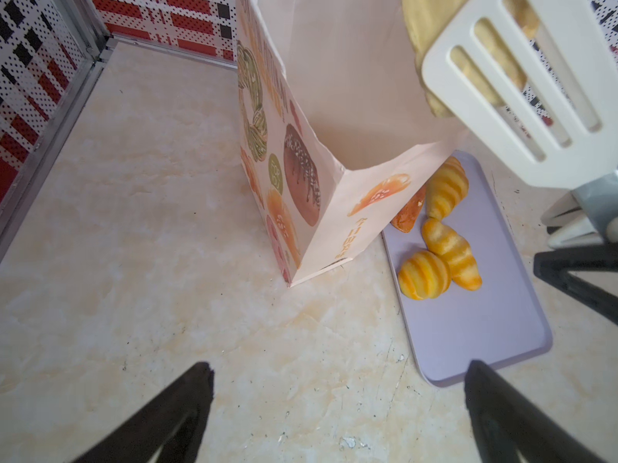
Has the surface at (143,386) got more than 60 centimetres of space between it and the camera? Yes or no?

no

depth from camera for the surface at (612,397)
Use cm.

roughly 38.7 centimetres

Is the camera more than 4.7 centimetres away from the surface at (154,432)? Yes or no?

yes

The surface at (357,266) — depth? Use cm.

roughly 40.4 centimetres

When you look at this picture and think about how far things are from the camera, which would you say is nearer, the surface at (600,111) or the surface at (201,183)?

the surface at (600,111)

